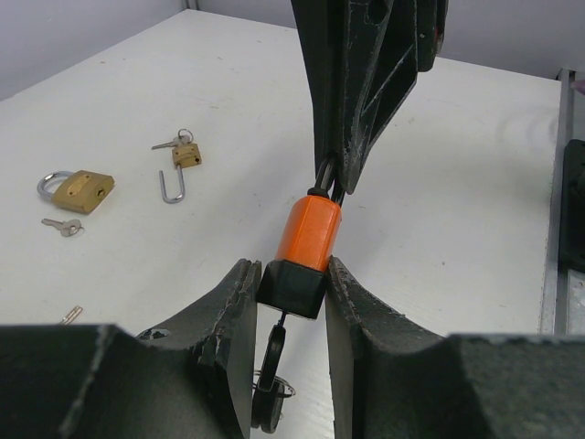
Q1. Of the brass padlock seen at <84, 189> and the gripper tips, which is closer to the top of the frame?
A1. The brass padlock seen at <84, 189> is closer to the top edge than the gripper tips.

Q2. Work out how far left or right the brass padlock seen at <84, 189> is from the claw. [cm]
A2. 21.2 cm left.

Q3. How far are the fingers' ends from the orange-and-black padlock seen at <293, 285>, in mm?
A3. 32 mm away.

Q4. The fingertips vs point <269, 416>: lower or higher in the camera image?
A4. The fingertips are higher in the camera image.

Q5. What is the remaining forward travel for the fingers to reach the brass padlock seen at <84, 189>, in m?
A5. 0.170 m ahead.

